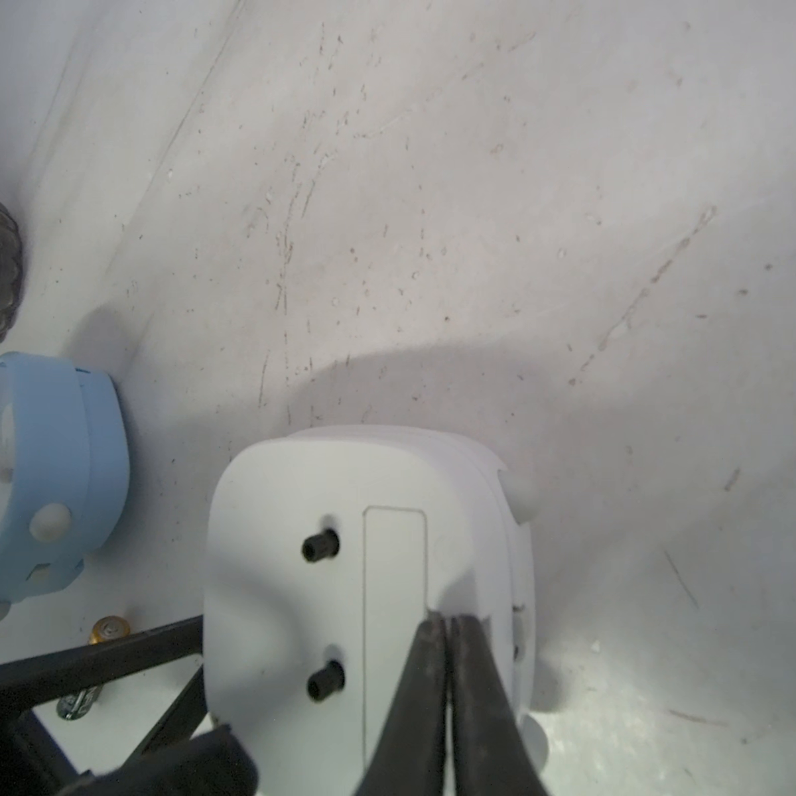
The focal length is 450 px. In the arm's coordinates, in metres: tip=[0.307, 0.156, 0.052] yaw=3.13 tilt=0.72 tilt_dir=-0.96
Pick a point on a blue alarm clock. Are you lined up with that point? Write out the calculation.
Blue alarm clock: pixel (36, 471)
Spot straight below the gripper: (509, 588)
Error right in the image ≈ -0.177 m
Error up in the image ≈ 0.026 m
Image right, in the arm's axes = (cos(yaw), sin(yaw)) = (cos(3.13), sin(3.13)) = (-1.000, 0.012)
Image up, in the arm's axes = (-sin(yaw), cos(yaw)) = (-0.012, -1.000)
Move = error right * image right + error up * image up = -0.177 * (-1.000, 0.012) + 0.026 * (-0.012, -1.000) = (0.177, -0.028) m
New position = tip + move = (0.307, 0.156) + (0.177, -0.028) = (0.484, 0.128) m
Length of the move = sqrt(0.177^2 + (-0.028)^2) = 0.179 m
Lined up (within 0.02 m)? 0.179 >= 0.02, so no
